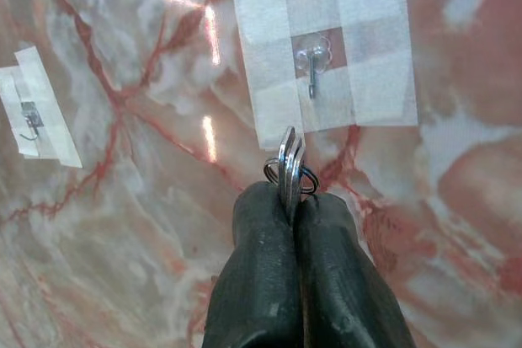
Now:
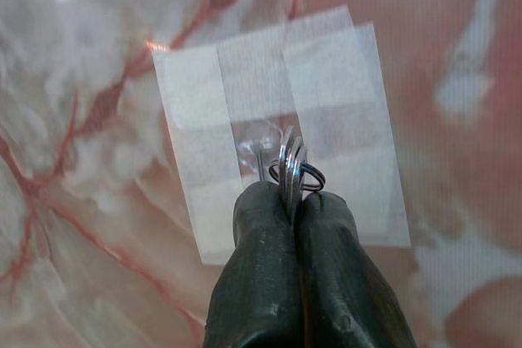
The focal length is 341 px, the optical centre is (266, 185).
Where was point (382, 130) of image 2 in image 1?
[403, 37]
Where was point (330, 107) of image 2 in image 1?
[366, 21]
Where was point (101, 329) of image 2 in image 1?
[172, 212]
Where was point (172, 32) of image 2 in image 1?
out of view
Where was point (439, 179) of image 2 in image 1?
[441, 73]
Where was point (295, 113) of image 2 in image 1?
[340, 27]
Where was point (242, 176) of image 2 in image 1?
[297, 78]
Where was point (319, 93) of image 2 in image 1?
[359, 11]
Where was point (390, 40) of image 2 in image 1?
out of view
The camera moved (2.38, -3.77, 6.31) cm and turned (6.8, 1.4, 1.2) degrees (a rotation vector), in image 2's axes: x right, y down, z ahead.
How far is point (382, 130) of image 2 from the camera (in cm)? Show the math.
In image 1: (403, 37)
Lens distortion: small
Without the rotation = (403, 37) rotated by (-6.8, -1.4, -1.2) degrees = (385, 81)
Parallax in y = 81 - 130 = -49 px
Pixels from centre = 81 - 185 = -104 px
Depth = (focal length * move down - pixels from centre * move ahead) / parallax = (341 * (-3.77) - (-104) * 6.31) / (-49) = (-1285.57 - (-656.24)) / (-49) = -629.33 / (-49) = 12.8 cm
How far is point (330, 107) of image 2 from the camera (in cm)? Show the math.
In image 1: (366, 21)
Lens distortion: small
Without the rotation = (366, 21) rotated by (-6.8, -1.4, -1.2) degrees = (350, 67)
Parallax in y = 67 - 107 = -40 px
Pixels from centre = 67 - 185 = -118 px
Depth = (focal length * move down - pixels from centre * move ahead) / parallax = (341 * (-3.77) - (-118) * 6.31) / (-40) = (-1285.57 - (-744.58)) / (-40) = -540.99 / (-40) = 13.5 cm
